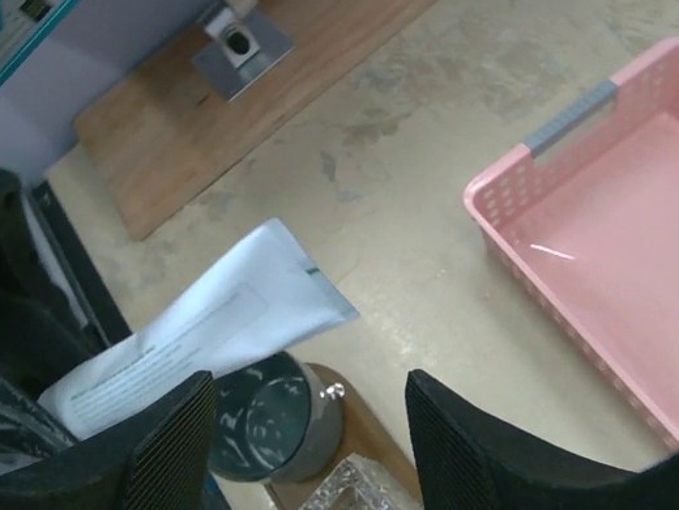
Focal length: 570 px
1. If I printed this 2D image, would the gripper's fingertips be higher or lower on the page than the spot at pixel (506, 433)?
Higher
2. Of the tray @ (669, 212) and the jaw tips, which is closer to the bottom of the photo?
The jaw tips
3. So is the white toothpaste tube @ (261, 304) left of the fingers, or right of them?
Left
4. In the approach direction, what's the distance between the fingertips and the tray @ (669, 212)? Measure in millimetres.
253 millimetres
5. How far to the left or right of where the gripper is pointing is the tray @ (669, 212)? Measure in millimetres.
282 millimetres right
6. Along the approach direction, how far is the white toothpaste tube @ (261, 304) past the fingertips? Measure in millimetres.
52 millimetres
